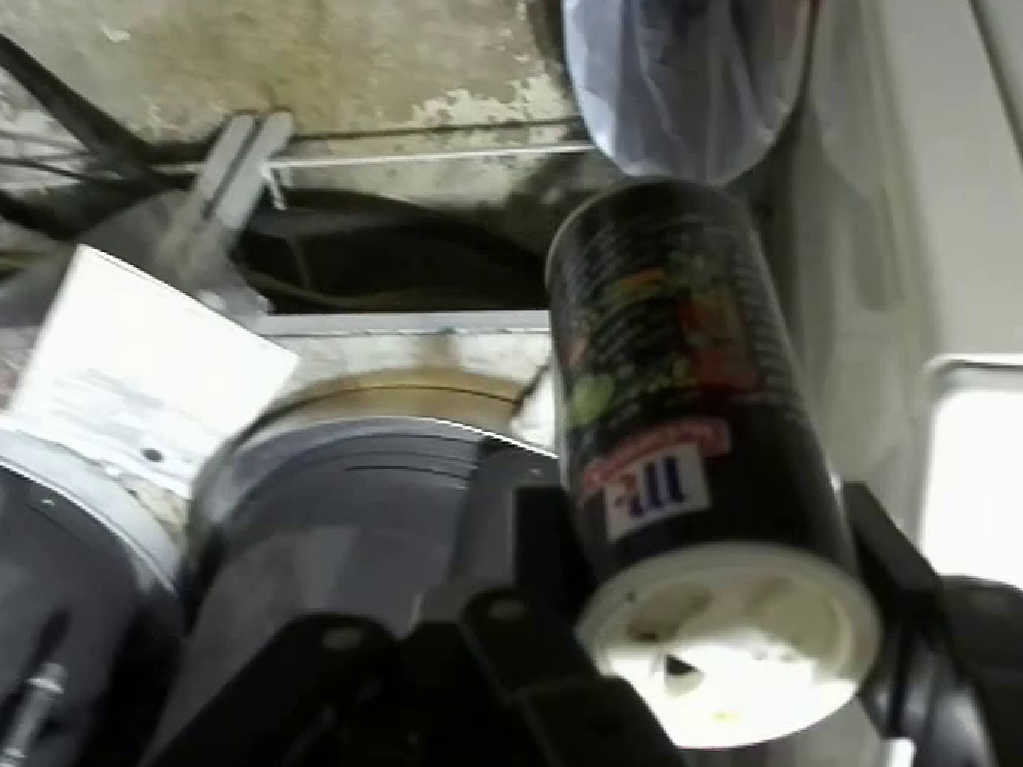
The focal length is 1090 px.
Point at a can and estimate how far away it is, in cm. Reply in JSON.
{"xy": [730, 620], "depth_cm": 13.9}
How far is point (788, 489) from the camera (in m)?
0.140
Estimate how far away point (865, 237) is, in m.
0.570
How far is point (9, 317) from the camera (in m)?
1.067
